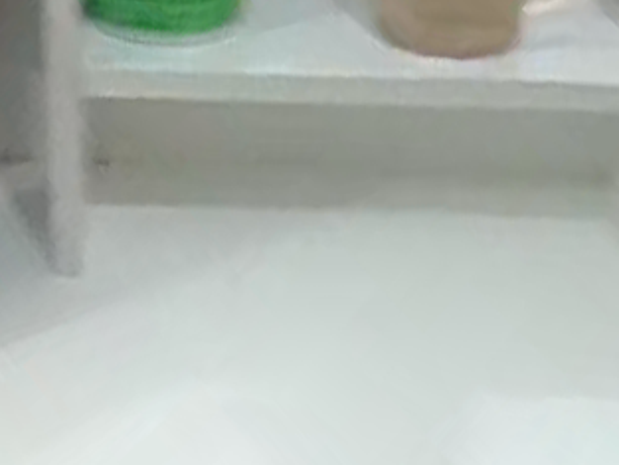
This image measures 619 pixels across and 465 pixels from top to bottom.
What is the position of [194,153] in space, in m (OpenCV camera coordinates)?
(-0.058, -0.040, 0.647)

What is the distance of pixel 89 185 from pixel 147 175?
1.40 inches

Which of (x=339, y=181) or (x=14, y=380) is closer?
(x=14, y=380)

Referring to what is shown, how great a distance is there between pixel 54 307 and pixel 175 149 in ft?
0.373

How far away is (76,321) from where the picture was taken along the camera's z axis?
1.900ft

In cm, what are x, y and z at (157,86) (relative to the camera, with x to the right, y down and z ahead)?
(-6.4, -6.1, 53.1)

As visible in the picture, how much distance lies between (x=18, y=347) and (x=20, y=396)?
22 mm

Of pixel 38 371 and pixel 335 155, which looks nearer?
pixel 38 371

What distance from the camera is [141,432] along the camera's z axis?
58.4 centimetres

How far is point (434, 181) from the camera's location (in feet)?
2.093

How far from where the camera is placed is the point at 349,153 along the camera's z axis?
2.082ft

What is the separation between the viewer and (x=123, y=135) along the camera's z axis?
0.657m

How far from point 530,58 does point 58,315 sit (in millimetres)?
239

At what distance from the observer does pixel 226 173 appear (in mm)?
652

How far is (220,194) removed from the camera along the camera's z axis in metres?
0.659

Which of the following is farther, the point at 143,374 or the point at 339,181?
the point at 339,181

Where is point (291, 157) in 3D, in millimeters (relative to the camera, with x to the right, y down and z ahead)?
(-9, -38, 641)

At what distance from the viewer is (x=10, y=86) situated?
642 mm

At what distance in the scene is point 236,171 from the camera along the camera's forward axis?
0.651 meters

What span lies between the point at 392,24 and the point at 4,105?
0.676 ft

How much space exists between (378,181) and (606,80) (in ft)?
0.437
